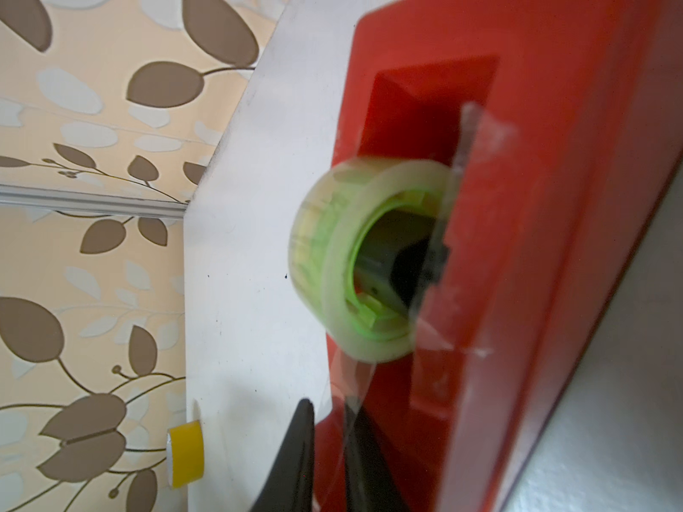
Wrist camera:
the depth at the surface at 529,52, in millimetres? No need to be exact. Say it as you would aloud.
Forty-four millimetres
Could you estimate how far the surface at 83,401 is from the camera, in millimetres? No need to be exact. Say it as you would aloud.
Five hundred eighty-six millimetres
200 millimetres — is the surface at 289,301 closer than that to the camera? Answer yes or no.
No
